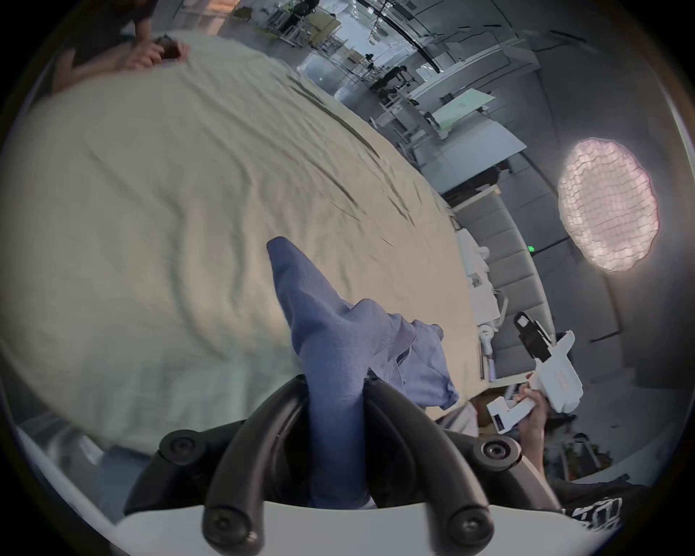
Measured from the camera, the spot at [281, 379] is 192 mm away.
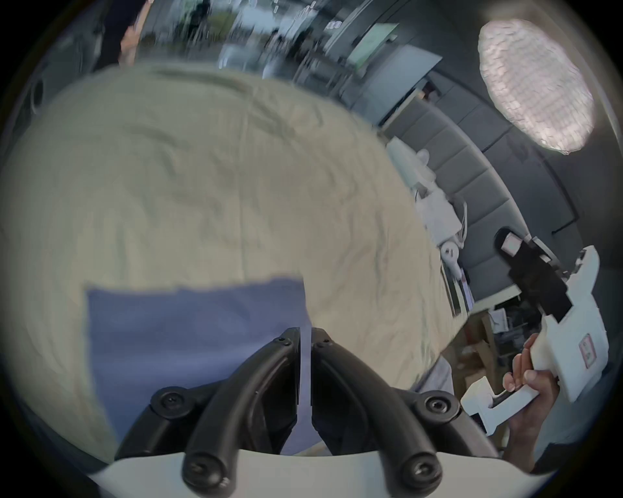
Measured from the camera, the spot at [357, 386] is 54 mm away.
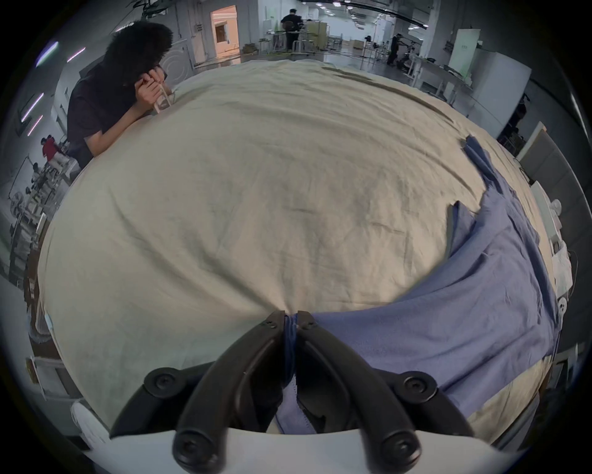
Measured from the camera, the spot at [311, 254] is 126 mm away.
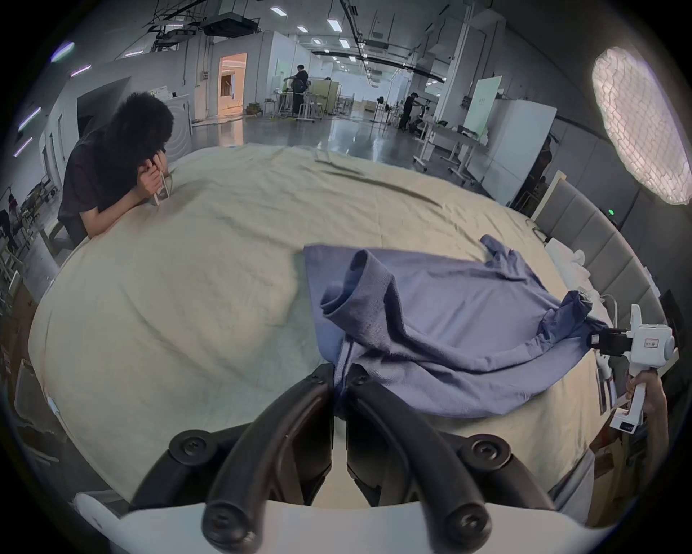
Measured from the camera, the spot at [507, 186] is 2152 mm away.
